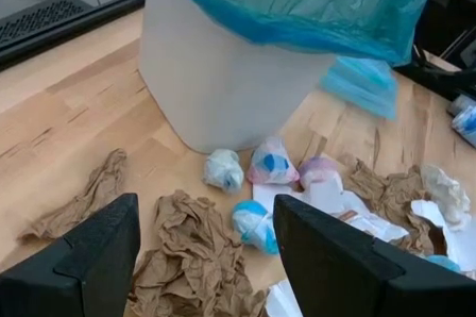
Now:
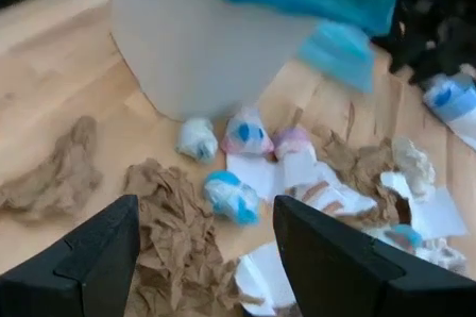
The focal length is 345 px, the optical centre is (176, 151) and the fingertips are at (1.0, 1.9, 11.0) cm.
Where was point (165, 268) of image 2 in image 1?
[196, 297]
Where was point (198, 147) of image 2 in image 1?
[224, 178]
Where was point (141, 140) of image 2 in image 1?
[170, 173]
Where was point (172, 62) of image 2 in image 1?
[198, 97]
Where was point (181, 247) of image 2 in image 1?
[211, 276]
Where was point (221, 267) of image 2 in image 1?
[251, 297]
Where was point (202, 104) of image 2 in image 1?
[226, 136]
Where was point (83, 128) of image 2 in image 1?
[115, 160]
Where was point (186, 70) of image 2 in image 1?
[211, 105]
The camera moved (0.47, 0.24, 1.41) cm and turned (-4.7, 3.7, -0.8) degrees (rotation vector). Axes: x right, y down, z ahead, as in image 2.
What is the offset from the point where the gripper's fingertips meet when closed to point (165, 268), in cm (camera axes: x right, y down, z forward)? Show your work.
Same point in image 1: (196, 297)
Lens distortion: small
Without the rotation = (196, 297) rotated by (4.7, -3.7, 0.8) degrees = (172, 265)
Shift in x = 172 - 165 = 7 px, too small to triangulate
Depth by eye ≈ 24.6 cm
Right of the camera = (x - centre x) * depth / focal length = (165 - 176) * 24.6 / 345 = -0.8 cm
Down from the camera = (y - centre y) * depth / focal length = (268 - 151) * 24.6 / 345 = 8.3 cm
Offset = (right, down, depth) - fingertips = (-0.8, 8.3, 24.6) - (1.0, 1.9, 11.0) = (-1.8, 6.4, 13.6) cm
Would closing now pinch that exact spot? no
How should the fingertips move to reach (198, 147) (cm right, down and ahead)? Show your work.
Same point in image 1: (224, 178)
Lens distortion: small
Without the rotation = (224, 178) rotated by (4.7, -3.7, 0.8) degrees = (201, 150)
Shift in x = 201 - 198 = 3 px, too small to triangulate
Depth by eye ≈ 34.8 cm
Right of the camera ≈ 2.1 cm
Down from the camera ≈ -0.5 cm
Offset = (right, down, depth) - fingertips = (2.1, -0.5, 34.8) - (1.0, 1.9, 11.0) = (1.1, -2.4, 23.8) cm
Would closing now pinch that exact spot? no
